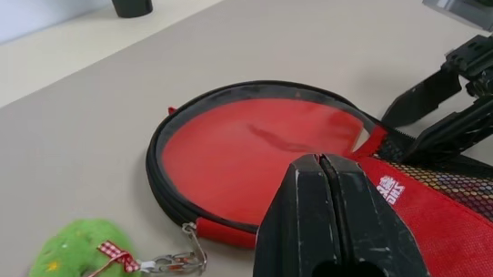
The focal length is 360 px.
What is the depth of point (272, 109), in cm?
32.7
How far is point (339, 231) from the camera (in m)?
0.064
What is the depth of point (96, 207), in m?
0.257
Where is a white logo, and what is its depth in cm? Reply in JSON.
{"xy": [389, 188], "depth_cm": 21.4}
